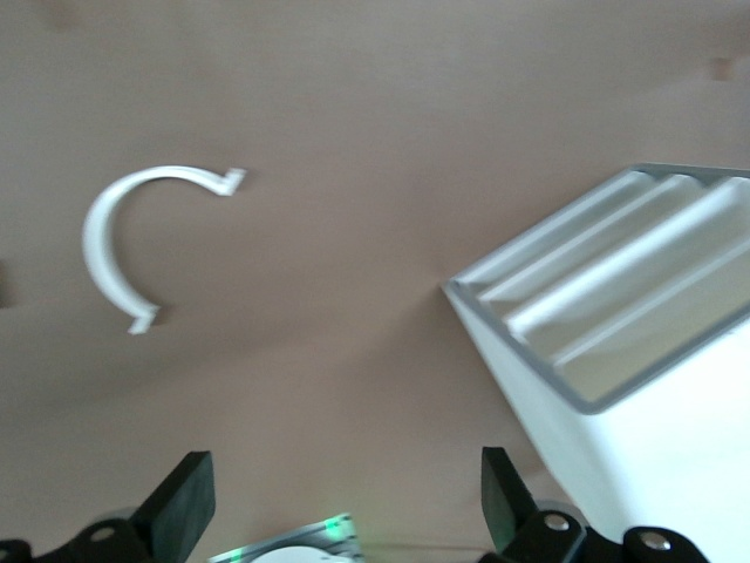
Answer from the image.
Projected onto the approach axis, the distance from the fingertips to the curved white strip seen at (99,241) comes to 28.1 centimetres.
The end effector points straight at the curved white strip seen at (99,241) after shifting 26.2 centimetres to the left and 8.2 centimetres up.
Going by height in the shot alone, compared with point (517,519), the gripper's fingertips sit higher.
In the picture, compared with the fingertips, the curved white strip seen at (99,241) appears higher.
